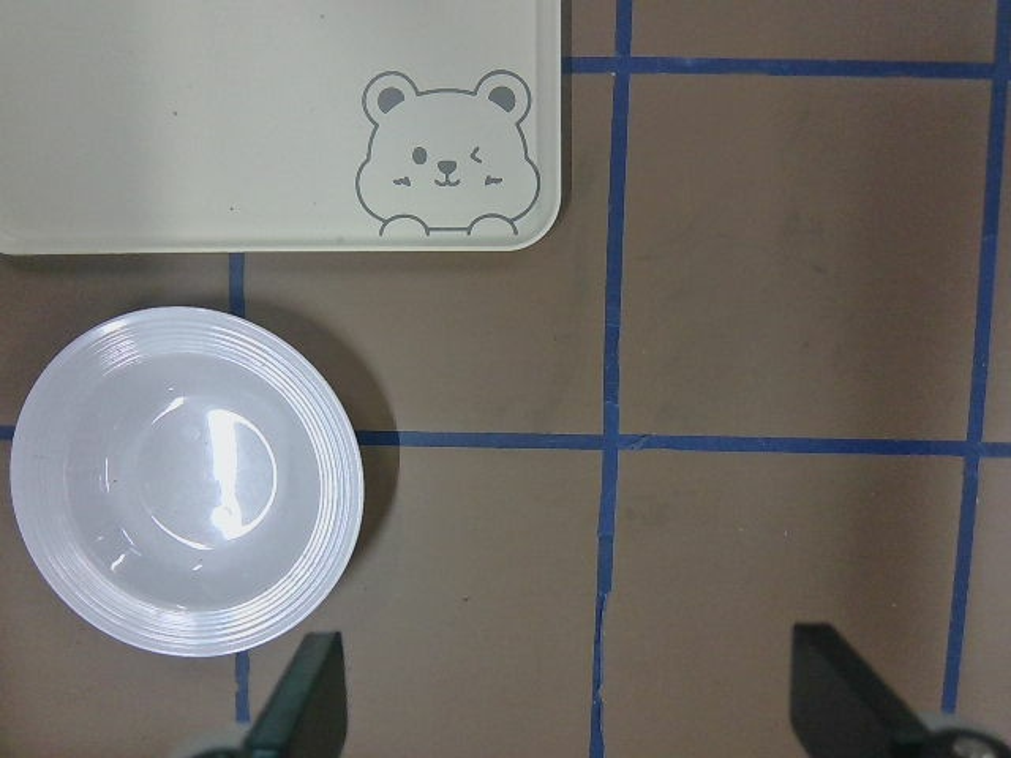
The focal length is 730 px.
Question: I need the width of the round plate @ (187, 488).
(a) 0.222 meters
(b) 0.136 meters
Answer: a

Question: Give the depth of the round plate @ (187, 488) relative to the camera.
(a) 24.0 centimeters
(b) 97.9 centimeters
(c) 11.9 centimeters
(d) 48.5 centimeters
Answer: d

